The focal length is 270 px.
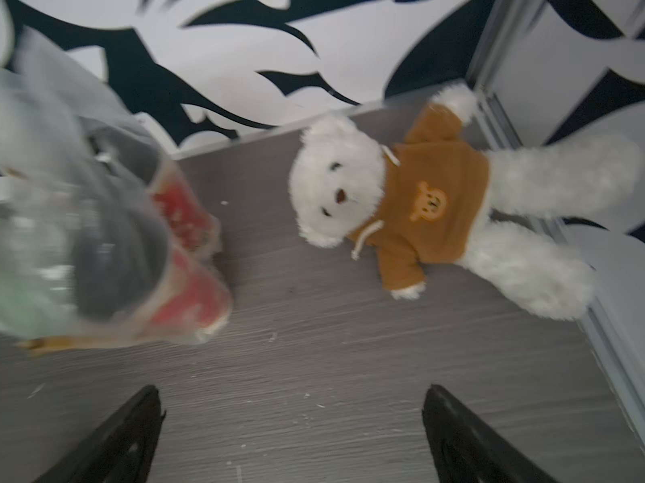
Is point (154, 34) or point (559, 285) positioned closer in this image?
point (559, 285)

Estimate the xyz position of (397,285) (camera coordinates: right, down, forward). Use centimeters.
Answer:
(8.5, 4.8, 32.3)

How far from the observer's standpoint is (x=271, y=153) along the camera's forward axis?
1.561 ft

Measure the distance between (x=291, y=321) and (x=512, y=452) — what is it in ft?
0.980

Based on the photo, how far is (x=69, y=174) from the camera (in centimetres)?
13.8

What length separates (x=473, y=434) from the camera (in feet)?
0.244

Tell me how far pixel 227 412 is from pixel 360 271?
23.1cm

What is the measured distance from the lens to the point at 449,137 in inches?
12.16

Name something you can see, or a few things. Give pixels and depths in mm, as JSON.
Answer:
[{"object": "brown hoodie", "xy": [427, 200], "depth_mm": 301}]

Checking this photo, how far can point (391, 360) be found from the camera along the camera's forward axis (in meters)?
0.321

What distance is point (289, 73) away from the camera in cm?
41.4

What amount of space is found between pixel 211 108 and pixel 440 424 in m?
0.491

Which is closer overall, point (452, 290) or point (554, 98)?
point (452, 290)

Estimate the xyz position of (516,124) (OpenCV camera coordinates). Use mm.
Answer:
(307, -174, 468)

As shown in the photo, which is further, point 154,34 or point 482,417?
point 154,34

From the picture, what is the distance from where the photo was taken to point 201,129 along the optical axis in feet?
1.533

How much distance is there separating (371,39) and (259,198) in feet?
0.887

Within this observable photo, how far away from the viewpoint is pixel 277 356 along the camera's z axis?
33.5 centimetres
